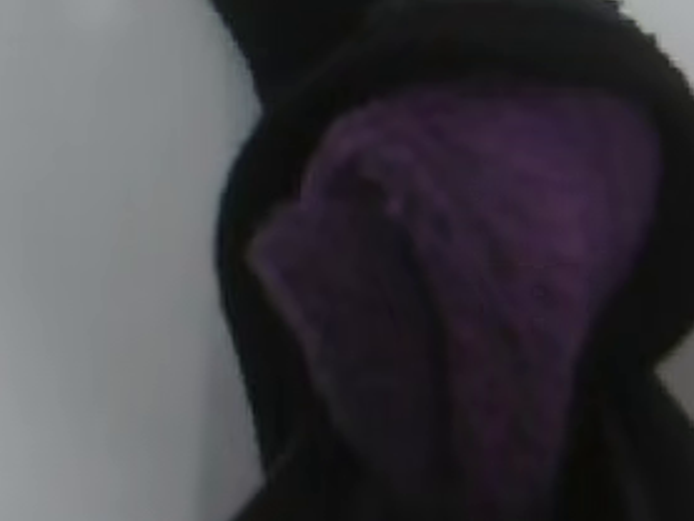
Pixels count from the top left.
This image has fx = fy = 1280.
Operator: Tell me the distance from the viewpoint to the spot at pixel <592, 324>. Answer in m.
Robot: 0.117
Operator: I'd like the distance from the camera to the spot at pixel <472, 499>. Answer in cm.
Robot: 10.8
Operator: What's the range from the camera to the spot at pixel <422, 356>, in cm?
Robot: 11.1
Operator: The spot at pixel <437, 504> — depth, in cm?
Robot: 10.9
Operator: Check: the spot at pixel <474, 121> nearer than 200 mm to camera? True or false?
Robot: true
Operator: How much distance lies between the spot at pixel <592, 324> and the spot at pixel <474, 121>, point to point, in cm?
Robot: 2.1
